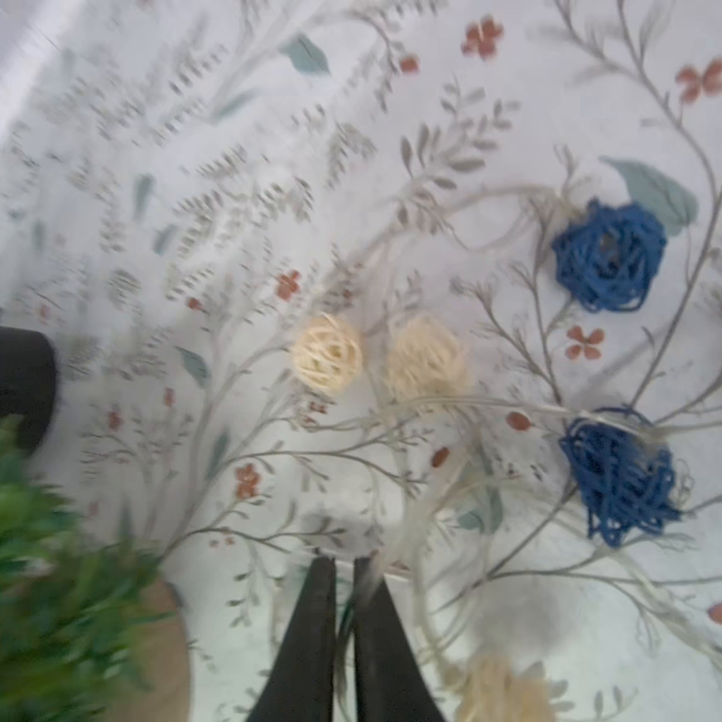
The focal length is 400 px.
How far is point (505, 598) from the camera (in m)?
0.140
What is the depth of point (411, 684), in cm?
6.1
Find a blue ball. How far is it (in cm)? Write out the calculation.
Location: (607, 249)
Edge pixels: (579, 223), (648, 289)
Size in pixels = √((648 - 579)² + (289 - 223)²) = 95 px
Real size ≈ 2.8 cm
Depth = focal length · real size / size in pixels = 400 · 2.8 / 95 = 11.8 cm
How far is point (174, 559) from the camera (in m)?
0.210
